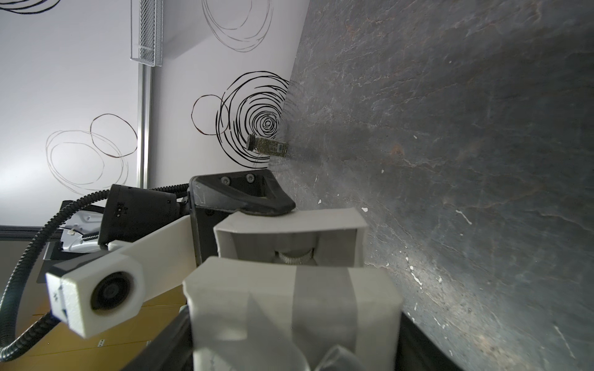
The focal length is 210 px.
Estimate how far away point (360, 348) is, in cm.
6.4
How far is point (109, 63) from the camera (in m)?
0.55
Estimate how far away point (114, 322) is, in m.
0.12
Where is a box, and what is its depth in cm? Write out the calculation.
Pixel: (271, 314)
Edges: (190, 313), (400, 314)
Size in pixels = sqrt((400 - 190)^2 + (314 - 313)^2) = 210 px
Real size ≈ 6.9 cm
Distance from the camera = focal length * real size / size in pixels = 210 * 6.9 / 210 = 6.9 cm
